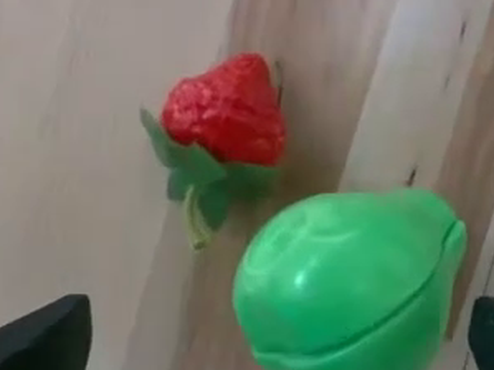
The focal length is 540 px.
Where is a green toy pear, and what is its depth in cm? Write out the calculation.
Location: (352, 258)
Opposite edges: (239, 267), (446, 318)
Apparent size = √((446 - 239)² + (318 - 267)²) = 213 px
Real size ≈ 4.6 cm
Depth = focal length × real size / apparent size = 540 × 4.6 / 213 = 11.7 cm
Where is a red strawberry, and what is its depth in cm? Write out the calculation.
Location: (220, 116)
Opposite edges: (164, 109), (280, 109)
Apparent size = 280 - 164 = 116 px
Real size ≈ 2.8 cm
Depth = focal length × real size / apparent size = 540 × 2.8 / 116 = 13.0 cm
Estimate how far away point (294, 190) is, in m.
0.151
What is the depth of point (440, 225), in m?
0.121
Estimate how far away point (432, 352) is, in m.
0.117
